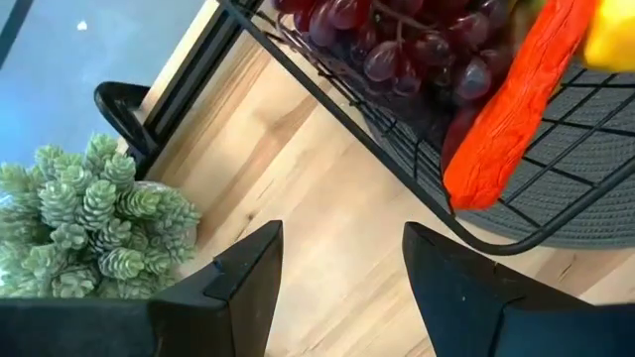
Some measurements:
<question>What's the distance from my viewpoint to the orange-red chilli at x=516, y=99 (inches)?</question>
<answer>Approximately 6.3 inches</answer>
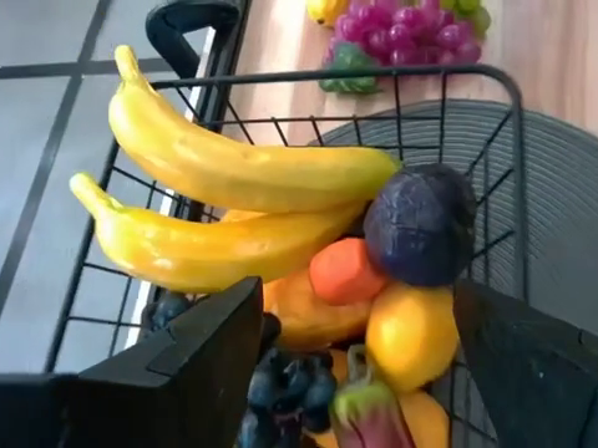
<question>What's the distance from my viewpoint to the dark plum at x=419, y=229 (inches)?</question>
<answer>Approximately 7.1 inches</answer>
